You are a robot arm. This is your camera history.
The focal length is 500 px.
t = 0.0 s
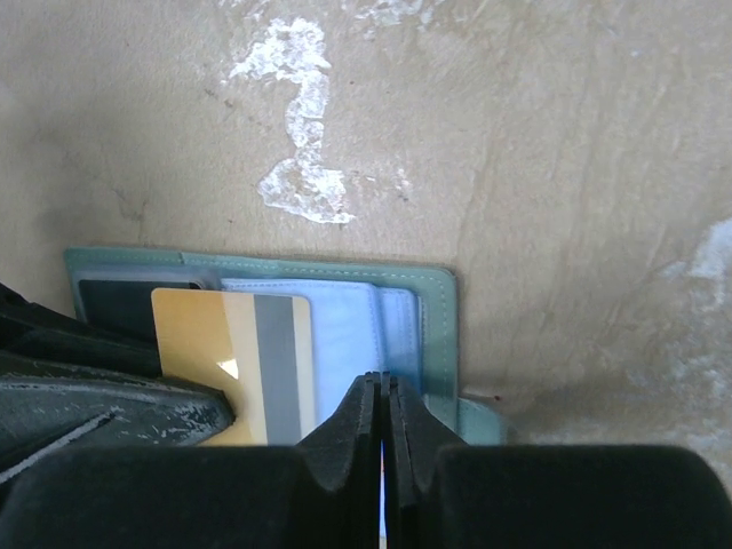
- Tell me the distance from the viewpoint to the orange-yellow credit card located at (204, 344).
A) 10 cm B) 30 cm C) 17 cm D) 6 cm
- C)
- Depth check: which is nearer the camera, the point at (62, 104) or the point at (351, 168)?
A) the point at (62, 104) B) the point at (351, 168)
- B)
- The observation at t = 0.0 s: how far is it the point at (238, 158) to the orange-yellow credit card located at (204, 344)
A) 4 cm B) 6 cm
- B)
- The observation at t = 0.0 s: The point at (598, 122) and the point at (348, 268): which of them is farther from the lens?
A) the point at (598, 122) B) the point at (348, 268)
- B)
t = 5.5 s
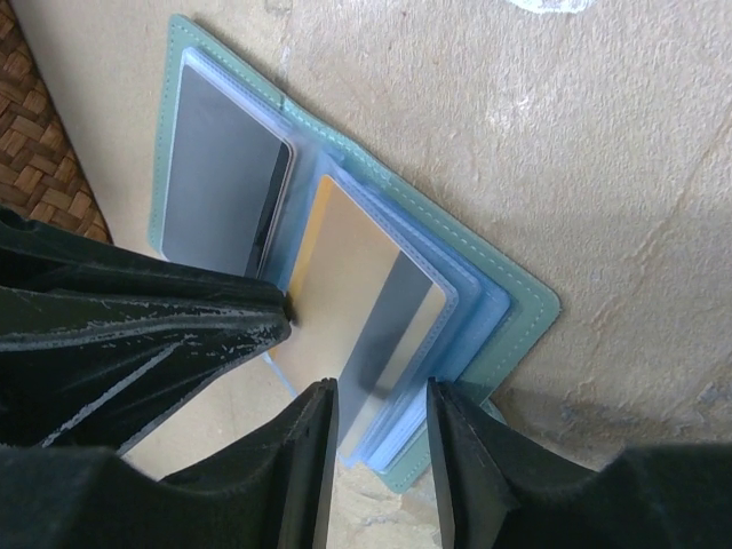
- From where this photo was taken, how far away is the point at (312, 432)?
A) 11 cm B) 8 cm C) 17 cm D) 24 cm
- A)
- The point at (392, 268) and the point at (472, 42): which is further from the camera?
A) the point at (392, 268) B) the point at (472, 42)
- A)
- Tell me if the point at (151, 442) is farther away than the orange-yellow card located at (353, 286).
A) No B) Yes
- B)
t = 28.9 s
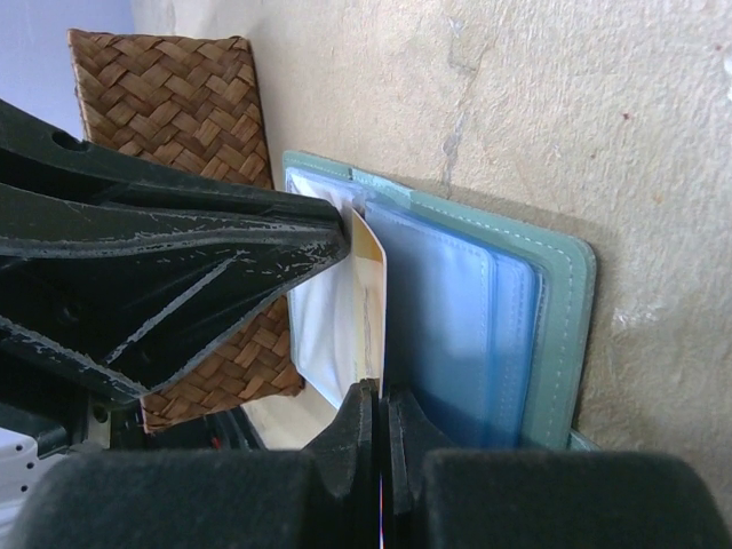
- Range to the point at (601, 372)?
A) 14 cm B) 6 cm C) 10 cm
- C)
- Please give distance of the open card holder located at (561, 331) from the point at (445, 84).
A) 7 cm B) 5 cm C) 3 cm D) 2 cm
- A)
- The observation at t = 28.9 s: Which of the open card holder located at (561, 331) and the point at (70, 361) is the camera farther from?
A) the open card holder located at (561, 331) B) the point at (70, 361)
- B)
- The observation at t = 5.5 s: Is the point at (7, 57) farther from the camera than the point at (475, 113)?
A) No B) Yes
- B)
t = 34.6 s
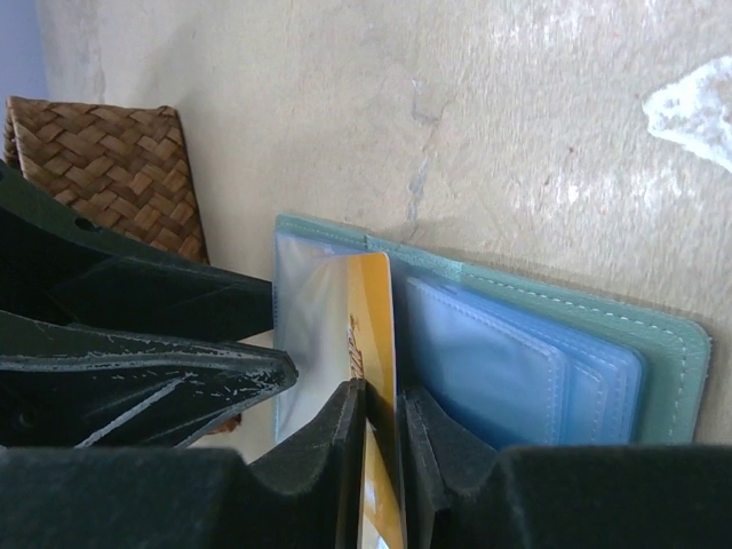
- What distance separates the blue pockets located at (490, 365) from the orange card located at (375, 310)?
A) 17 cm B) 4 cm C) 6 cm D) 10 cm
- B)
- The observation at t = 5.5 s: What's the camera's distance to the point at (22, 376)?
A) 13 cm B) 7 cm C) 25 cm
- A)
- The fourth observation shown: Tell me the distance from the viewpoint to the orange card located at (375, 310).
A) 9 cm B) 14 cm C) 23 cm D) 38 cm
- B)
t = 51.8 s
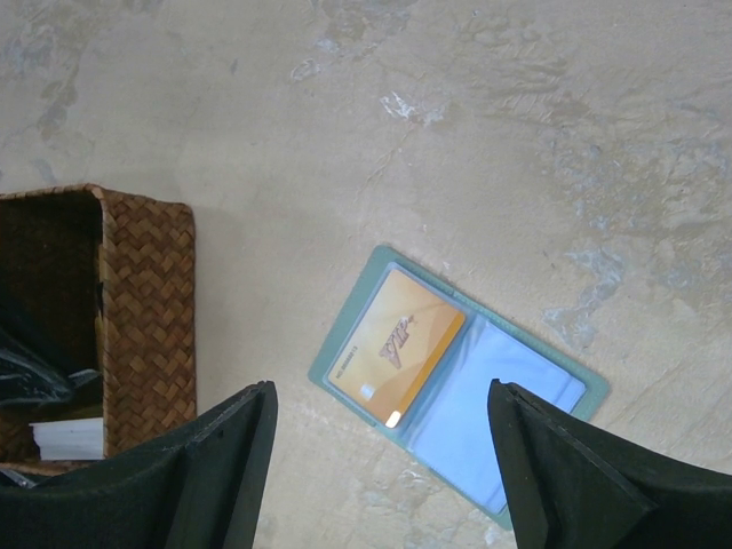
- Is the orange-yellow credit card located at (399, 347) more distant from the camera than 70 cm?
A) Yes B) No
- B)
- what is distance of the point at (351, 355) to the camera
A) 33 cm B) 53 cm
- A)
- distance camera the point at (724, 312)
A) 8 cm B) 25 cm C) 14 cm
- B)
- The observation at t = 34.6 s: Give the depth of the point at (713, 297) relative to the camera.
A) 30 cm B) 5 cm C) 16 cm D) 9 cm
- D)
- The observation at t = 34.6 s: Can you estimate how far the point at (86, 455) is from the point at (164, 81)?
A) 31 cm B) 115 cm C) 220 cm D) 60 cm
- A)
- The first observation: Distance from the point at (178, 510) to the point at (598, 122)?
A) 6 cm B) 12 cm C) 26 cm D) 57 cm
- B)
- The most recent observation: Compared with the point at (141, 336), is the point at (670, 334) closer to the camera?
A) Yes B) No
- A)
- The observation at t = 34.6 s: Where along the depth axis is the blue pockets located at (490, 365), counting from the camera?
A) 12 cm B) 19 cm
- A)
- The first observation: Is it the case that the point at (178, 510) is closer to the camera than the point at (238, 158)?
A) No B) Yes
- B)
